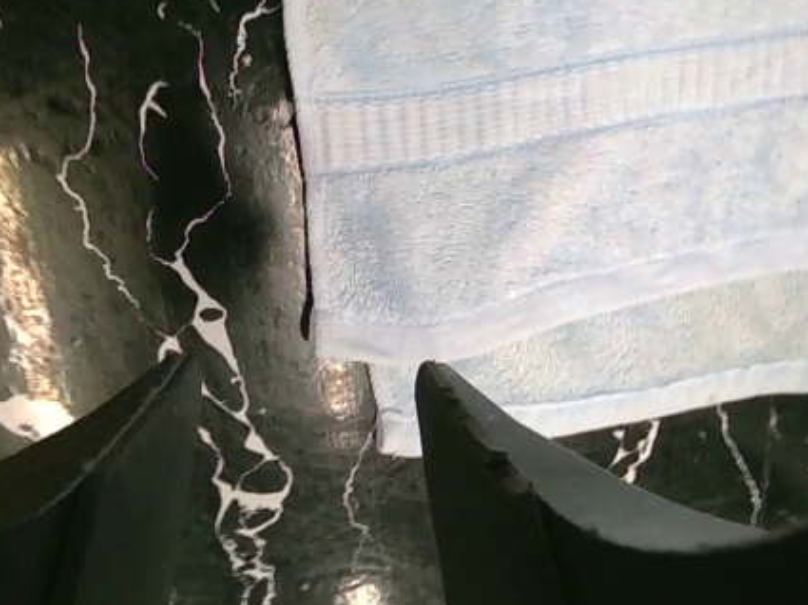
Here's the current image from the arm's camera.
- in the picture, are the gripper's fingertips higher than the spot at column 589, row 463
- Yes.
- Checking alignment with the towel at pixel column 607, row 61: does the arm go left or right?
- Right.
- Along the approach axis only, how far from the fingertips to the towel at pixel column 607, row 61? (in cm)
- 12.5 cm.
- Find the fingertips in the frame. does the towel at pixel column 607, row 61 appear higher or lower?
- Higher.
